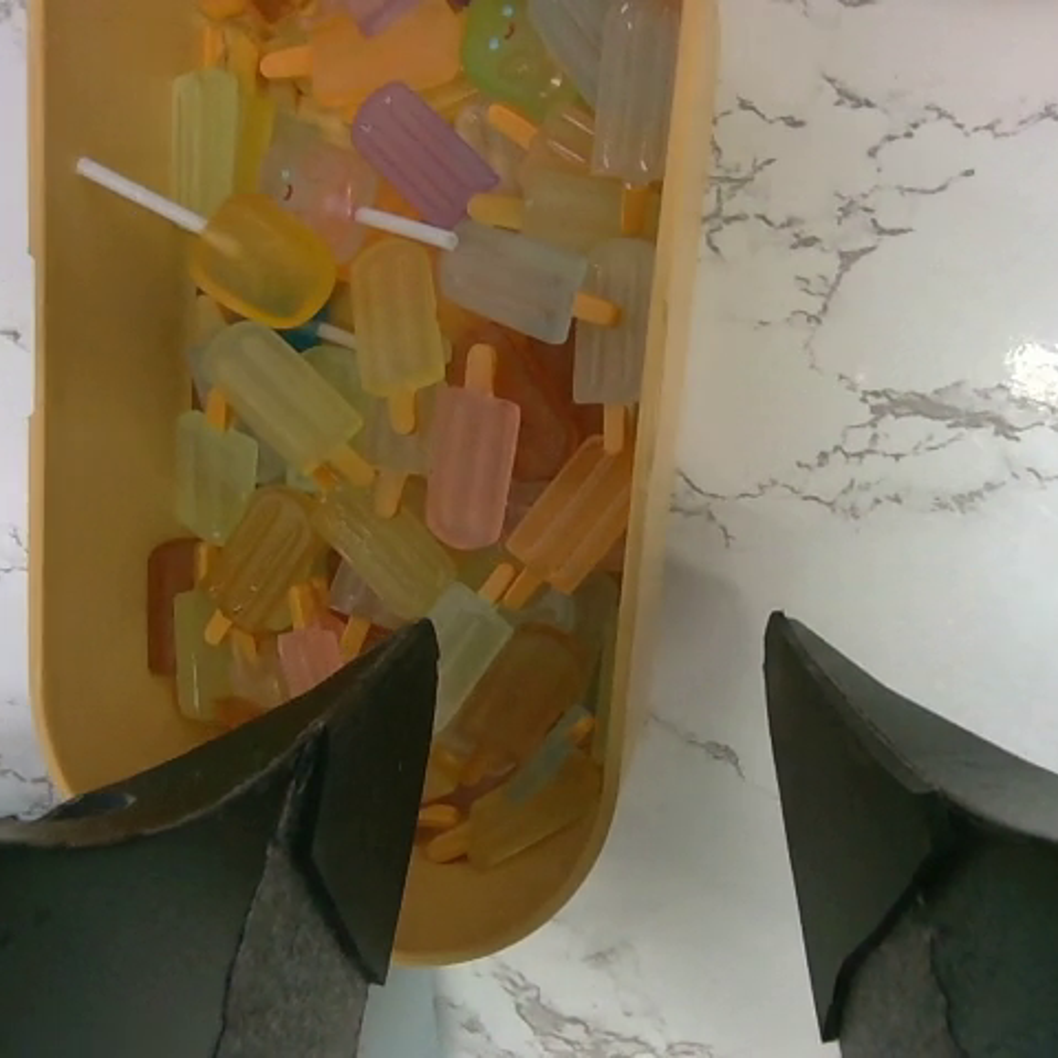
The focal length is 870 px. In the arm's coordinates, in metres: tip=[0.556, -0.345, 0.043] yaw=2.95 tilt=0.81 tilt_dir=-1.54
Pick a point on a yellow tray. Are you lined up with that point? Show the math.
Yellow tray: at (106, 56)
Spot straight below the gripper: (607, 631)
Error right in the image ≈ -0.078 m
Error up in the image ≈ 0.097 m
Image right, in the arm's axes = (cos(yaw), sin(yaw)) = (cos(2.95), sin(2.95)) = (-0.982, 0.190)
Image up, in the arm's axes = (-sin(yaw), cos(yaw)) = (-0.190, -0.982)
Move = error right × image right + error up × image up = -0.078 × (-0.982, 0.190) + 0.097 × (-0.190, -0.982) = (0.058, -0.110) m
New position = tip + move = (0.556, -0.345) + (0.058, -0.110) = (0.614, -0.455) m
Length of the move = √(0.058² + (-0.110)²) = 0.124 m
Lined up (within 0.02 m)? 0.124 ≥ 0.02, so no
